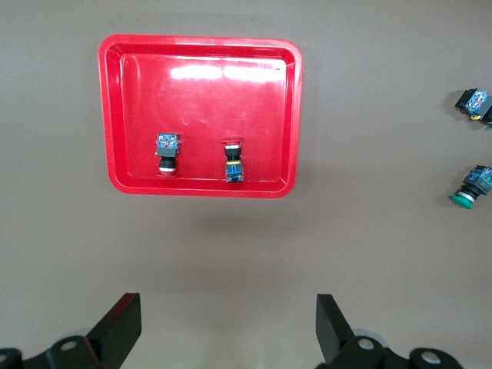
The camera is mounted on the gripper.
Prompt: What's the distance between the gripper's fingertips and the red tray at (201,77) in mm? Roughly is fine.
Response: 434 mm.

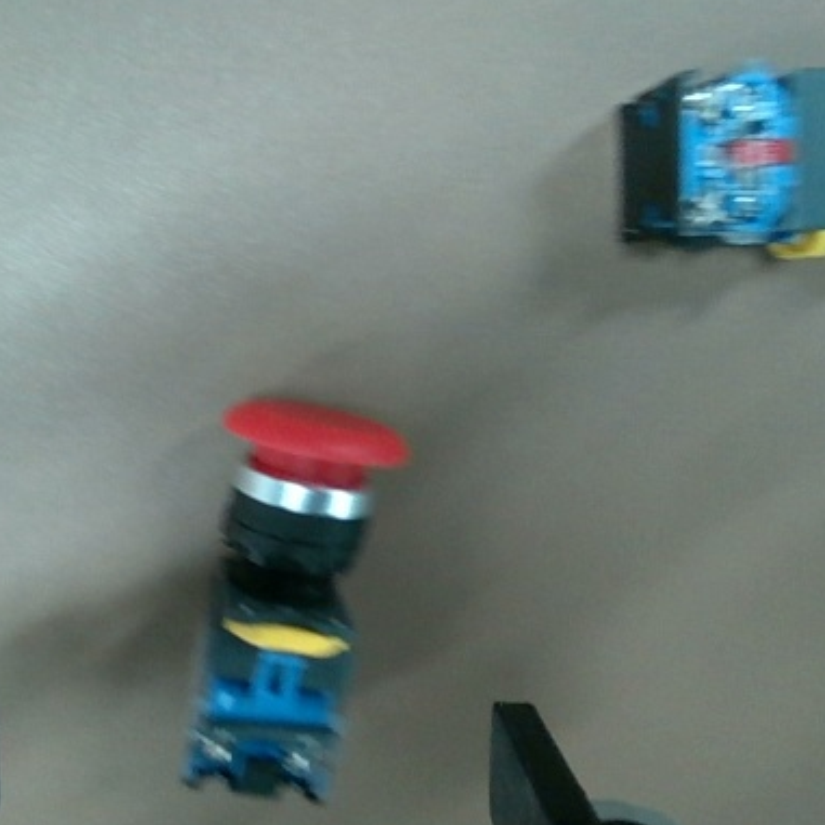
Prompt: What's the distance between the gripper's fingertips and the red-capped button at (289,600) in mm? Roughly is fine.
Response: 25 mm.

